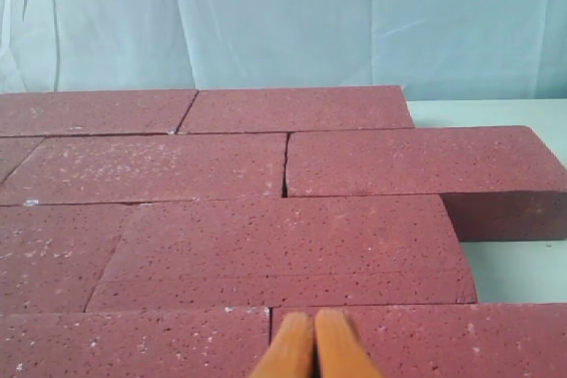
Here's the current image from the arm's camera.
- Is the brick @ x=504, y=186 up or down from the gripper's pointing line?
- down
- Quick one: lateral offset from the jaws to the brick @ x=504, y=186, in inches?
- right 6.0 inches
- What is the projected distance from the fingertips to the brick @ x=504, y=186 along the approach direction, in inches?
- 11.0 inches
